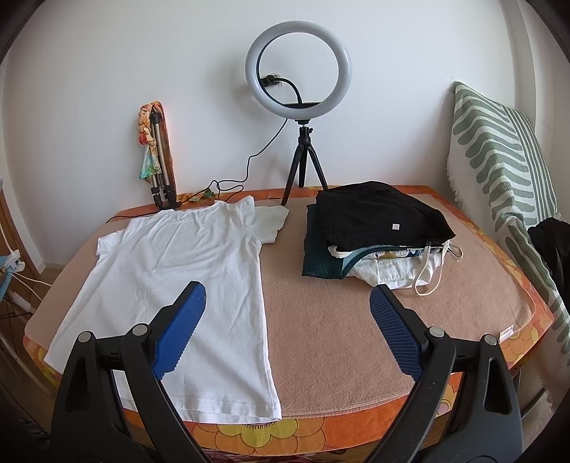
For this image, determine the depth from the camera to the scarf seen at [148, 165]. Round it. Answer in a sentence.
The distance from the camera to the scarf seen at [148, 165] comes out to 22 in.
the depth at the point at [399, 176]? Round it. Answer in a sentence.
From the look of it, the point at [399, 176] is 27 in from the camera.
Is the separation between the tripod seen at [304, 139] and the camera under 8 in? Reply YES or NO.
NO.
